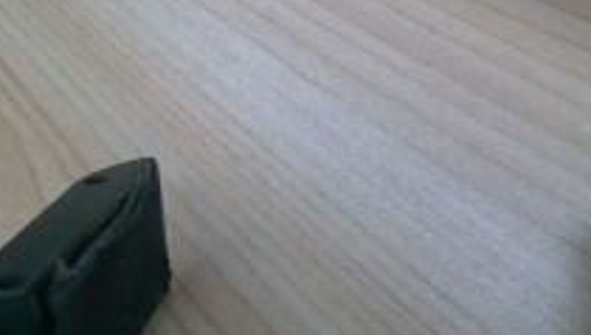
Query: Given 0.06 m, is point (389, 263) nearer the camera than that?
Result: no
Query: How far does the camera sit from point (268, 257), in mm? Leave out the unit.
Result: 106
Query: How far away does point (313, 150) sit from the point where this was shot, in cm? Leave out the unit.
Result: 11.4
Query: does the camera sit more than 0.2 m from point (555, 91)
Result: no
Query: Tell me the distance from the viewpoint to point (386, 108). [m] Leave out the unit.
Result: 0.117
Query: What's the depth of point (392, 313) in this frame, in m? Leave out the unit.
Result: 0.101
